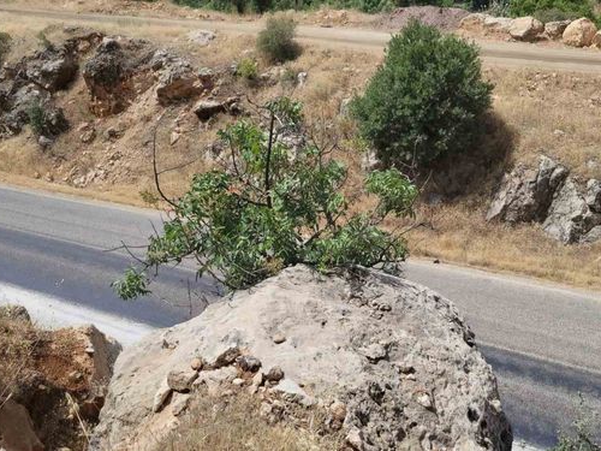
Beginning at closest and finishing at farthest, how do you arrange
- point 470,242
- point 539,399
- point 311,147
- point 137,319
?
point 311,147, point 539,399, point 137,319, point 470,242

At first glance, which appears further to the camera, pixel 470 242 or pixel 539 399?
pixel 470 242

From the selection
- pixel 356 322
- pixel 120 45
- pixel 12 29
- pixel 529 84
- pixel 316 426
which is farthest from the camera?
pixel 12 29

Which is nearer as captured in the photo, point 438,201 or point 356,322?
point 356,322

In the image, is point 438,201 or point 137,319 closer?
point 137,319

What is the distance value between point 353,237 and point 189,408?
1.97 m

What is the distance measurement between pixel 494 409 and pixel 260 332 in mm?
1678

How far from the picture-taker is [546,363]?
29.0 feet

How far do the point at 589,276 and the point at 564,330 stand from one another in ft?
9.58

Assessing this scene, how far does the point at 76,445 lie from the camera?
18.8 feet

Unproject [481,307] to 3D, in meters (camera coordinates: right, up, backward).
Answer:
(2.93, -1.32, -10.64)

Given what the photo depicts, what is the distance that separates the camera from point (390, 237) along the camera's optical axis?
574 cm

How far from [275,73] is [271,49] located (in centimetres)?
116

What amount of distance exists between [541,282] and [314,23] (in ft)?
61.2

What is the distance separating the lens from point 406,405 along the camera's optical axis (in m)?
4.11

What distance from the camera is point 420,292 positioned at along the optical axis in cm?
531

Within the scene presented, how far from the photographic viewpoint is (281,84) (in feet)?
70.9

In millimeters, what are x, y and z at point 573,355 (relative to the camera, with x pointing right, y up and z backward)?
(3765, -1788, -8990)

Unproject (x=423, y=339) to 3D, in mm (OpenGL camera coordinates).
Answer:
(870, -806, -4658)

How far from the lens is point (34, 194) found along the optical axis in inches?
743

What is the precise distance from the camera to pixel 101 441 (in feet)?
14.4

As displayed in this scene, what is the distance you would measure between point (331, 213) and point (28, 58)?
80.6ft

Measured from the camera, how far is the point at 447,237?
47.4 feet
